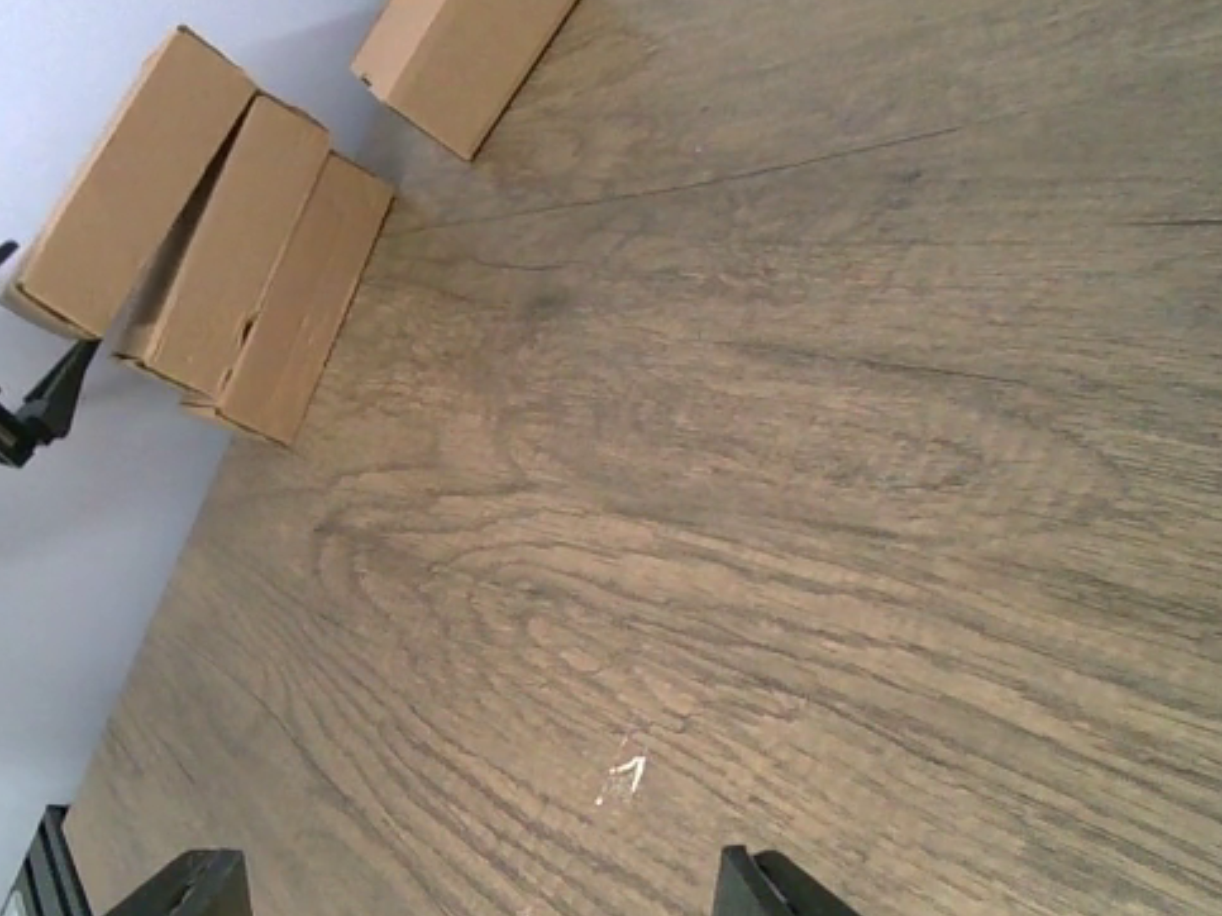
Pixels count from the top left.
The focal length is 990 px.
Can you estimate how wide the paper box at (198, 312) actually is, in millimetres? 52 mm
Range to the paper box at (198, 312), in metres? Close to 0.591 m.
